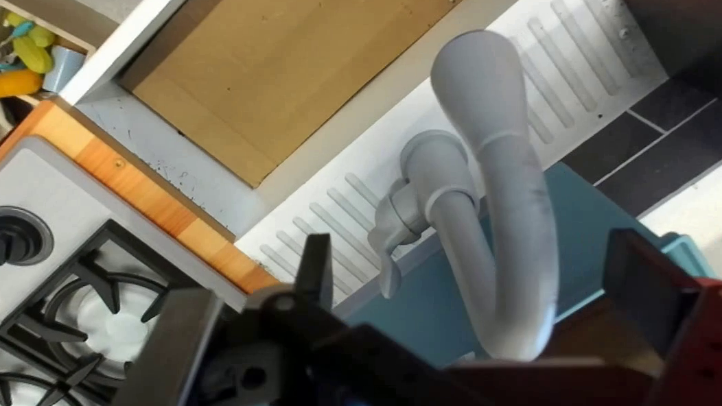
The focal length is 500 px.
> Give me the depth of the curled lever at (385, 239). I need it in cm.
Looks like 33.8 cm.
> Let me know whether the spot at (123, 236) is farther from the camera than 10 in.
Yes
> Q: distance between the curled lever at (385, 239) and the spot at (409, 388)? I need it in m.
The distance is about 0.260 m.
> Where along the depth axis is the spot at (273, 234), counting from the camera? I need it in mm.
Roughly 412 mm from the viewpoint.
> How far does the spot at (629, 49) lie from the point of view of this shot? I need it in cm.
34.5 cm or so.
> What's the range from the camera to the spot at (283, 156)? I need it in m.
I'd estimate 0.492 m.
